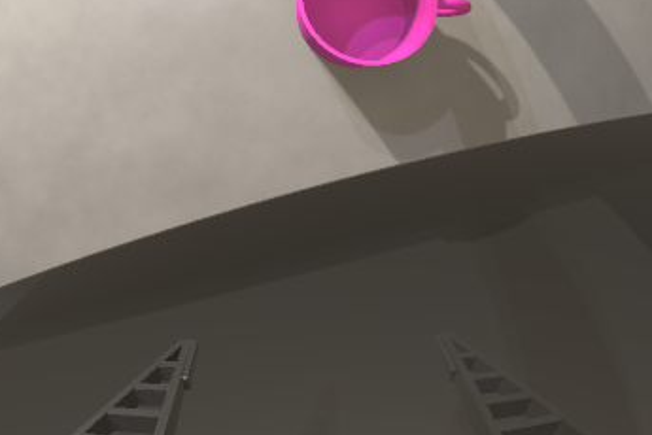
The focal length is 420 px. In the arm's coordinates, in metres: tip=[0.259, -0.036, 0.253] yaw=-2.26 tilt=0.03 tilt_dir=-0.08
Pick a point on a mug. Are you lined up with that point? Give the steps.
Mug: pixel (369, 2)
Spot straight below the gripper: (302, 176)
Error right in the picture: about 0.055 m
Error up in the picture: about 0.149 m
Picture right, in the arm's axes = (cos(yaw), sin(yaw)) = (cos(-2.26), sin(-2.26)) = (-0.636, -0.772)
Picture up, in the arm's axes = (-sin(yaw), cos(yaw)) = (0.772, -0.636)
Move = error right * picture right + error up * picture up = 0.055 * (-0.636, -0.772) + 0.149 * (0.772, -0.636) = (0.080, -0.137) m
Target = tip + move = (0.259, -0.036) + (0.080, -0.137) = (0.339, -0.173) m
Distance to move = sqrt(0.080^2 + (-0.137)^2) = 0.159 m
Lined up (within 0.02 m)? 0.159 >= 0.02, so no
